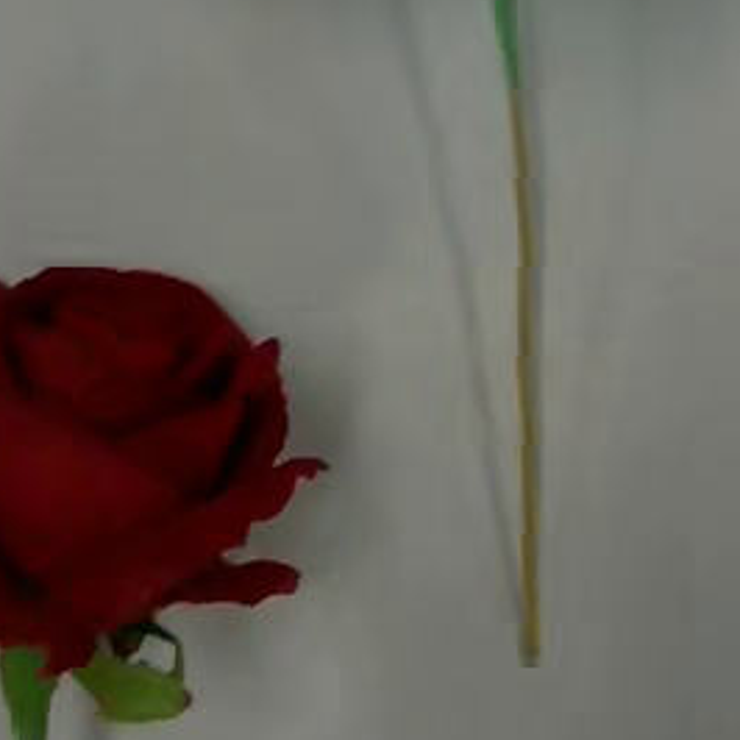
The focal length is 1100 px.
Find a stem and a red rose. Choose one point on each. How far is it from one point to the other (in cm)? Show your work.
Stem: pixel (29, 702), depth ≈ 22.4 cm
Red rose: pixel (62, 463), depth ≈ 18.1 cm
Difference in the image plane ≈ 6.2 cm
Depth difference = 22.4 - 18.1 = 4.3 cm
Straight-line distance = √(difference in the image plane² + depth difference²) = √(6.2² + 4.3²) = 7.5 cm
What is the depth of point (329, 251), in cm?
25.8
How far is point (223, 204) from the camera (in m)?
0.254
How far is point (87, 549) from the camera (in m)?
0.183
